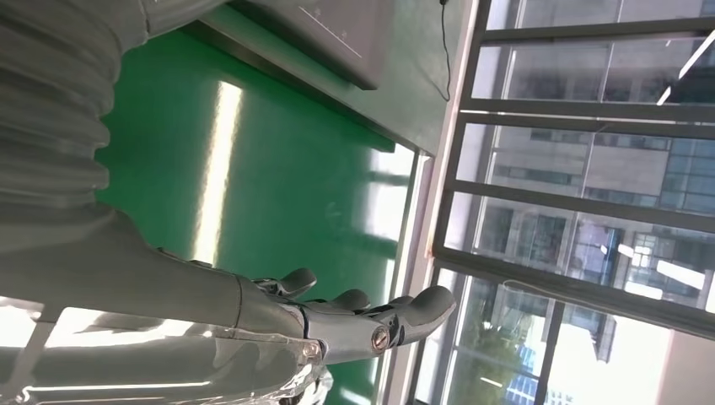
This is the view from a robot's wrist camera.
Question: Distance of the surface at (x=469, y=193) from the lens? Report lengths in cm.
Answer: roughly 280.9 cm

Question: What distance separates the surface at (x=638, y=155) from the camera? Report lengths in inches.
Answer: roughly 89.9 in

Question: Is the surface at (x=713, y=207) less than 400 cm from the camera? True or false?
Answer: true

